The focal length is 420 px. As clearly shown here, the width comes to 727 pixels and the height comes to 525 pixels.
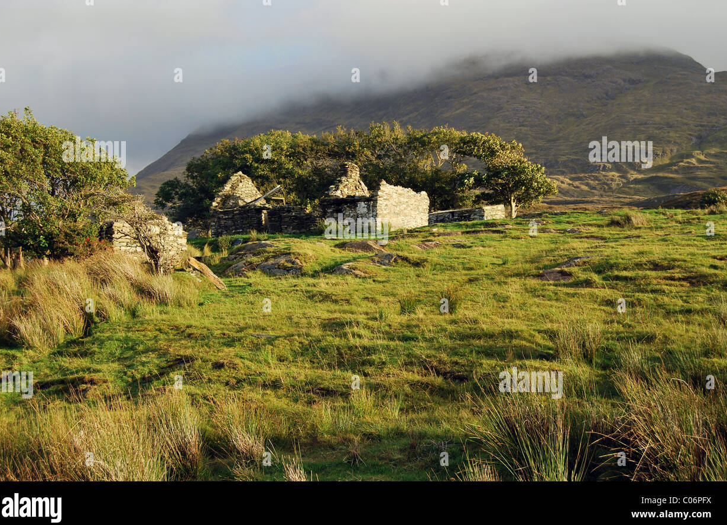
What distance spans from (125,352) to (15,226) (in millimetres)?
12177

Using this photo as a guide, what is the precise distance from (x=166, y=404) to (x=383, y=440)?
2815 mm

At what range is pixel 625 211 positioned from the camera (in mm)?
26178

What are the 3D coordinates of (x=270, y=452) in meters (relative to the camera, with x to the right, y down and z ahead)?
(-1.03, 2.10, 4.71)

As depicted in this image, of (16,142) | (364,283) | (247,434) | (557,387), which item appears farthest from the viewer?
(16,142)

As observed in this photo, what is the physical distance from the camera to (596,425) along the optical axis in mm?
4392

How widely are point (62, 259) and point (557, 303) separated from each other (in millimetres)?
16093

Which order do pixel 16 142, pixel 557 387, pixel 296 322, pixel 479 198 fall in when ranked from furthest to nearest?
pixel 479 198
pixel 16 142
pixel 296 322
pixel 557 387

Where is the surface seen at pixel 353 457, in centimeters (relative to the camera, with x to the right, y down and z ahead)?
(-10, 206, 448)

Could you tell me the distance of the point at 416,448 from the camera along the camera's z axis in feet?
15.1

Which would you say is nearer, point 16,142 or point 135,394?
point 135,394

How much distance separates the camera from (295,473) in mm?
3857

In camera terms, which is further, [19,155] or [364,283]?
[19,155]

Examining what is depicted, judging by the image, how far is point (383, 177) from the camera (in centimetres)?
4596

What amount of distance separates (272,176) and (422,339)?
37795 mm

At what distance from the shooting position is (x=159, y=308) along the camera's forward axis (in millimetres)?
10943

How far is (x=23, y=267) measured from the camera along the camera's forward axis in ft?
49.5

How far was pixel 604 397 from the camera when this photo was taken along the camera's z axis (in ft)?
18.5

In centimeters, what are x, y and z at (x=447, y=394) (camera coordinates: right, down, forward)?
(122, 193, 624)

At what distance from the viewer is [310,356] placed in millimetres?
7746

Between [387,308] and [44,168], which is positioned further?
[44,168]

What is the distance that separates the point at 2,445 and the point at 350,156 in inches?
1816
